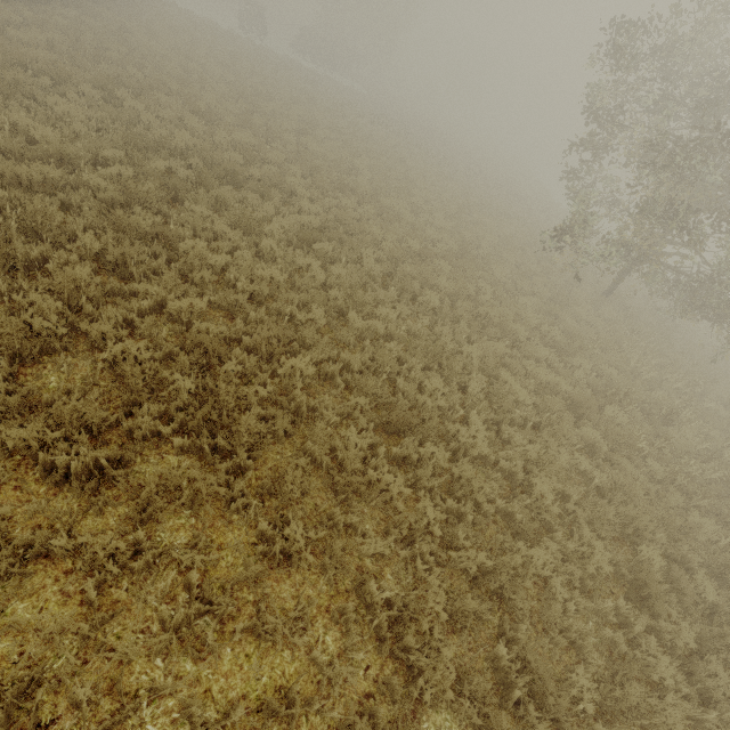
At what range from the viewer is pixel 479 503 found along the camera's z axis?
574 centimetres

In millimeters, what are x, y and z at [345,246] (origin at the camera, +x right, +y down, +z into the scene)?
(-525, -3103, 9594)

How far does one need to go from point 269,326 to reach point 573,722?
21.5 ft

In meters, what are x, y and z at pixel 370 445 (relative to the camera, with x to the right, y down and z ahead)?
(0.08, 1.26, 5.72)

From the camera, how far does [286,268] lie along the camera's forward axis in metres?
8.25

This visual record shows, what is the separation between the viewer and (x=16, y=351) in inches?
177

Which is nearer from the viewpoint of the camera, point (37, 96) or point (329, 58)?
point (37, 96)

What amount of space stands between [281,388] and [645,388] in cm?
1147

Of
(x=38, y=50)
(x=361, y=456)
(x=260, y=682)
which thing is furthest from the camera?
(x=38, y=50)

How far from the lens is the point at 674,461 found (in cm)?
854

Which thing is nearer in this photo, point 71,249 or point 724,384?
point 71,249

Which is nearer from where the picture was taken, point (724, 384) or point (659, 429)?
point (659, 429)

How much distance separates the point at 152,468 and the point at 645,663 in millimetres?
6806

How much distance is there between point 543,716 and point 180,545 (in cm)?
431

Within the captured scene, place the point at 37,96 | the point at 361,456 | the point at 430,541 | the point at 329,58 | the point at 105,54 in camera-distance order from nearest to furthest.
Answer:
the point at 430,541
the point at 361,456
the point at 37,96
the point at 105,54
the point at 329,58

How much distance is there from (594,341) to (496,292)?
3.71 metres

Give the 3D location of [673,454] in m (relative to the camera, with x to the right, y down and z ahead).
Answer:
(7.85, 2.28, 9.29)

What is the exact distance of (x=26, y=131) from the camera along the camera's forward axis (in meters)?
7.84

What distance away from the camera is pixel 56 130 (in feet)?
27.5

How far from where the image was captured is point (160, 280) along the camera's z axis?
6.33m

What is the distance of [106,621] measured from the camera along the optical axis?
3250 mm

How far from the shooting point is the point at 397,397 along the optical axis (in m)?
6.78
